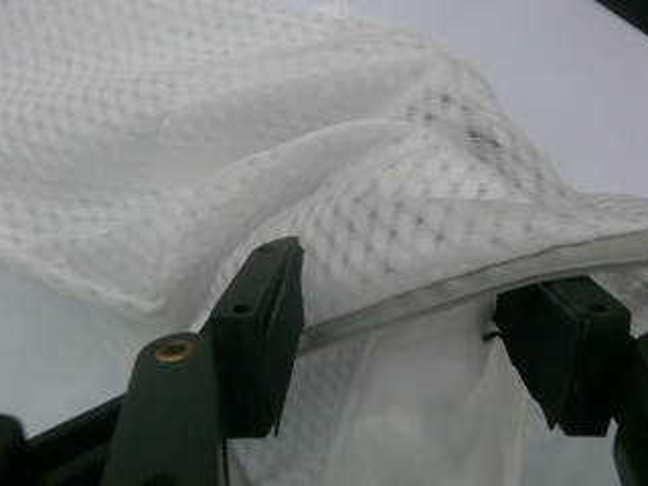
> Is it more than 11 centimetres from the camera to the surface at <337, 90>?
yep
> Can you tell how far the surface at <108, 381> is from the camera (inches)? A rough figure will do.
about 7 inches
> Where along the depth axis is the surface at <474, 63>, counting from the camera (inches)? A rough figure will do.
about 11 inches
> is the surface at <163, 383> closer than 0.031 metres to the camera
nope
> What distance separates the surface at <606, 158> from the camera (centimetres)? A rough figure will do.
about 26 centimetres
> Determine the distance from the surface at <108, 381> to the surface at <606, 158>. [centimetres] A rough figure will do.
about 30 centimetres
